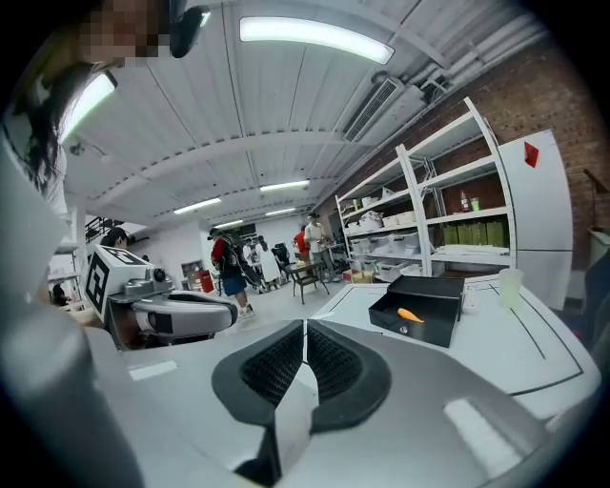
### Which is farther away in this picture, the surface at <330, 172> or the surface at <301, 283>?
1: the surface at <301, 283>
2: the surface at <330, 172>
2

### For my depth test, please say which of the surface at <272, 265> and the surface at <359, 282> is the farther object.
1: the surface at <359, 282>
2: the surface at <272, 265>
2

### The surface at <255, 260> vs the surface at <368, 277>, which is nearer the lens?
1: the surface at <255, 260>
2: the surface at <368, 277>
2

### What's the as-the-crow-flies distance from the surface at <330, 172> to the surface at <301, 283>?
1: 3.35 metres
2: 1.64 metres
1

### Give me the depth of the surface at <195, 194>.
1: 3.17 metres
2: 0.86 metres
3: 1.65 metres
1

